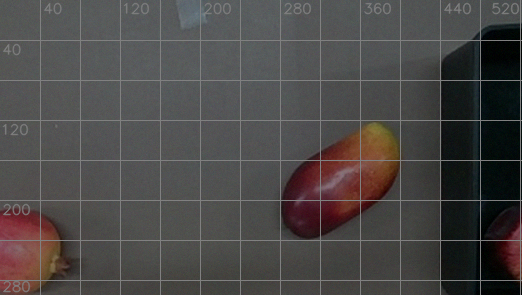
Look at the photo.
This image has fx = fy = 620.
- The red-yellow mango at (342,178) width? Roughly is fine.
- Approximately 6cm
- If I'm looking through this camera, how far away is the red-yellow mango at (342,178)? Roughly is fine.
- Approximately 51cm
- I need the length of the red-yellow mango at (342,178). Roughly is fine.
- Approximately 12cm
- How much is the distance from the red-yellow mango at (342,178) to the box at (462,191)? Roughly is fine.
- Approximately 10cm
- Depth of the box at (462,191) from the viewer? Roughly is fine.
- Approximately 50cm
